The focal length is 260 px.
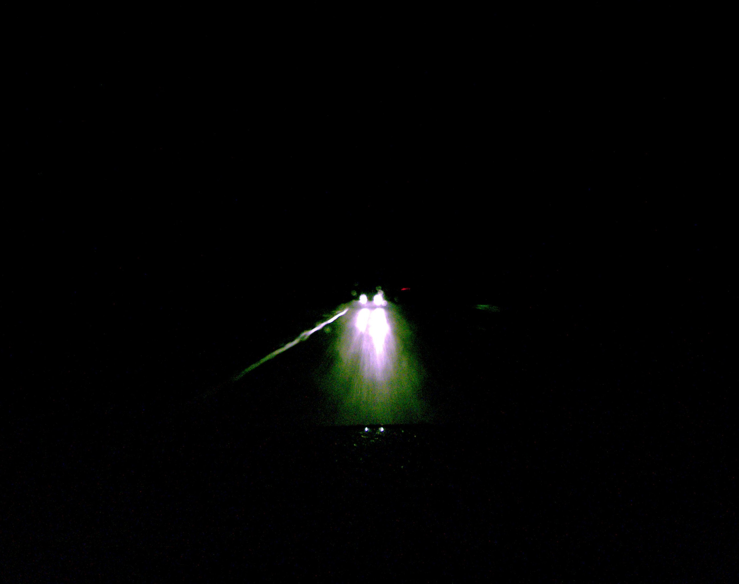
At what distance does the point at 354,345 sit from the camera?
27.4ft

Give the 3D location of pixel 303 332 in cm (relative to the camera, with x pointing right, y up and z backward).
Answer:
(-273, -150, -1048)

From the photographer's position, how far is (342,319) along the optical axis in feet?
52.5

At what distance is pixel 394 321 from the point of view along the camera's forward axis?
561 inches

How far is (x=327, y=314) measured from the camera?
678 inches

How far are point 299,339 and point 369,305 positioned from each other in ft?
70.8

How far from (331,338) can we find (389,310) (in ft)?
41.7

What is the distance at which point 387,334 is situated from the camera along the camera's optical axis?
33.3ft

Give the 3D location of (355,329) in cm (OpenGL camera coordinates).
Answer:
(-73, -156, -1184)

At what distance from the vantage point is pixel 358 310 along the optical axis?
75.1 feet

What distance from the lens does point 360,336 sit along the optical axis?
10.0 m

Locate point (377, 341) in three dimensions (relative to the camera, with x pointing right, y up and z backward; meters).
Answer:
(0.23, -1.59, -8.87)

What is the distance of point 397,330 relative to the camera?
11.0 meters

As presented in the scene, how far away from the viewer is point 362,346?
8.01 metres
